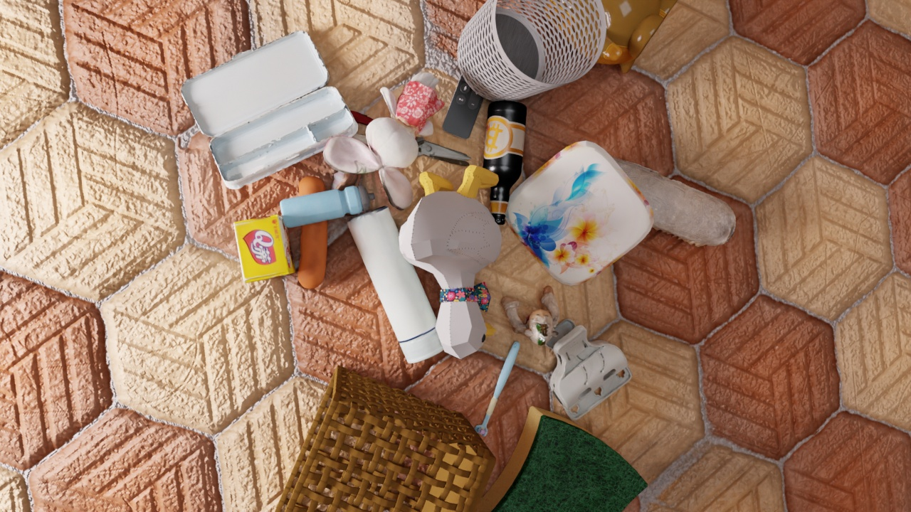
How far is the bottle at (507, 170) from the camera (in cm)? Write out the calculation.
Opposite edges: (510, 100), (497, 223)
Actual span across the view ≈ 18.7 cm
Span in pixels = sqrt((510 - 497)^2 + (223 - 100)^2) = 124 px
Focal length ≈ 650 px
Distance = focal length * actual span / span in pixels = 650 * 18.7 / 124 = 98.0 cm
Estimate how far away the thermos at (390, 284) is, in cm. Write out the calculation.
Opposite edges: (366, 212), (429, 358)
Actual span across the view ≈ 23.4 cm
Span in pixels = sqrt((429 - 366)^2 + (358 - 212)^2) = 159 px
Distance = focal length * actual span / span in pixels = 650 * 23.4 / 159 = 95.7 cm
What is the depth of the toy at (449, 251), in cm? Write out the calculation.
Opposite edges: (467, 167), (466, 356)
Actual span across the view ≈ 26.7 cm
Span in pixels = sqrt((467 - 466)^2 + (356 - 167)^2) = 189 px
Distance = focal length * actual span / span in pixels = 650 * 26.7 / 189 = 91.8 cm
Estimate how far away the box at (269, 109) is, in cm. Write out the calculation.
Opposite edges: (198, 127), (326, 67)
Actual span across the view ≈ 20.5 cm
Span in pixels = sqrt((326 - 198)^2 + (127 - 67)^2) = 141 px
Distance = focal length * actual span / span in pixels = 650 * 20.5 / 141 = 94.5 cm
